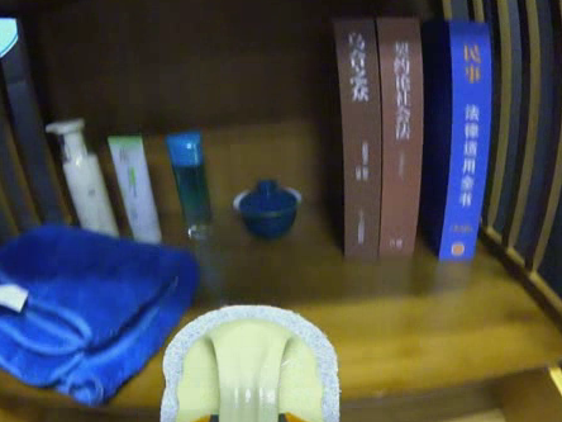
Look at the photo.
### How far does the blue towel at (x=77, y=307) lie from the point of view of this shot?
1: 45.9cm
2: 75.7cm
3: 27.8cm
3

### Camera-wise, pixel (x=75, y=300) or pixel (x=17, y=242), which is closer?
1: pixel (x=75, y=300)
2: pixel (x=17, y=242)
1

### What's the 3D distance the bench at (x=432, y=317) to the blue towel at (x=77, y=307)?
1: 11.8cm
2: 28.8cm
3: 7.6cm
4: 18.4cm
2

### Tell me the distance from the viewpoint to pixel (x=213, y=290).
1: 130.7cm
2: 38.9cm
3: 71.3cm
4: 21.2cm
2

